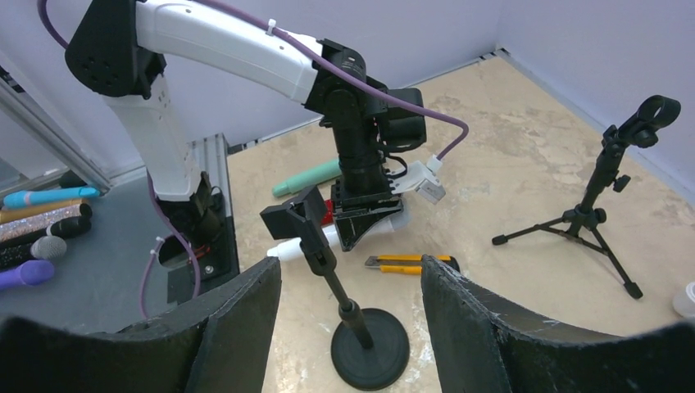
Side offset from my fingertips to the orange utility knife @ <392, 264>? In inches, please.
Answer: Approximately 2.4in to the right.
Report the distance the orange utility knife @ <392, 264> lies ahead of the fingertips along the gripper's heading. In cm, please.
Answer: Roughly 22.9cm.
